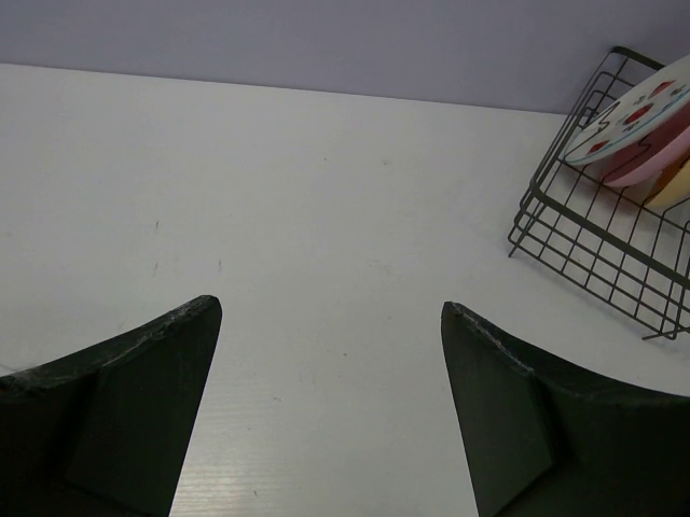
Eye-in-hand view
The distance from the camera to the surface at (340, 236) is 19.2 inches.
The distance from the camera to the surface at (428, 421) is 15.1 inches.
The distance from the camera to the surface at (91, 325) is 15.2 inches.
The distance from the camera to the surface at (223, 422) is 14.2 inches.
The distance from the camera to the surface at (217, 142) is 21.3 inches.
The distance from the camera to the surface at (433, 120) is 25.0 inches.
